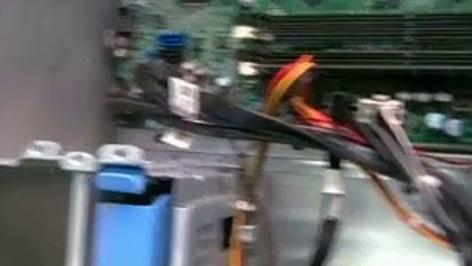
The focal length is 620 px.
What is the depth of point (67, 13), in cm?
33.4
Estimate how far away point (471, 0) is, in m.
0.319
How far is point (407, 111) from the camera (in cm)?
32.1
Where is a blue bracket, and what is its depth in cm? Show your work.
Position in the image: (132, 226)
Endpoints: (94, 222), (171, 224)
Apparent span = √((171 - 94)² + (224 - 222)²) = 77 px
True span ≈ 2.8 cm
Distance from the camera = focal length × true span / apparent span = 620 × 2.8 / 77 = 22.5 cm
